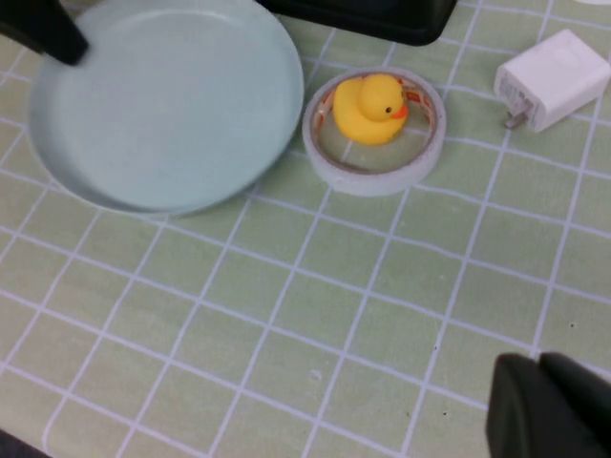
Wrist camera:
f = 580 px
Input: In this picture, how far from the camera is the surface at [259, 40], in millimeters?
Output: That's 413 mm.
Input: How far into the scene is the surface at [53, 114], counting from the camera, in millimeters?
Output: Maybe 407 mm.
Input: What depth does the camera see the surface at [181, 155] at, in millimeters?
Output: About 379 mm from the camera.
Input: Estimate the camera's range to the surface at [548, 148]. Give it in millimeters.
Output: Depth: 345 mm.
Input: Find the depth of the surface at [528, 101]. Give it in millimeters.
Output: Roughly 340 mm.
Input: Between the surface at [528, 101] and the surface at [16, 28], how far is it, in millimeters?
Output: Roughly 313 mm in a straight line.
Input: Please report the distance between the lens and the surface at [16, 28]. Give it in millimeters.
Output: That's 360 mm.
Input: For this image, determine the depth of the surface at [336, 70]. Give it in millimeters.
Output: 393 mm.
